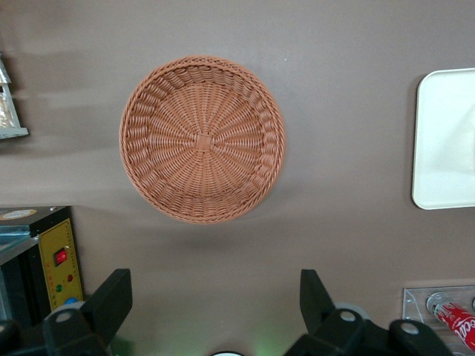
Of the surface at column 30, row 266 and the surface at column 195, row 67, the surface at column 30, row 266 is higher.
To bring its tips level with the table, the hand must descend 16.3 inches.
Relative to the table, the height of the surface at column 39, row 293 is 4.5 inches.
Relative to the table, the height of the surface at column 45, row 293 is 4.1 inches.
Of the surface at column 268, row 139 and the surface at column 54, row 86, the surface at column 54, row 86 is lower.
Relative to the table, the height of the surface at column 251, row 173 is 0.7 inches.
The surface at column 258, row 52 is 0.0 inches above the table.
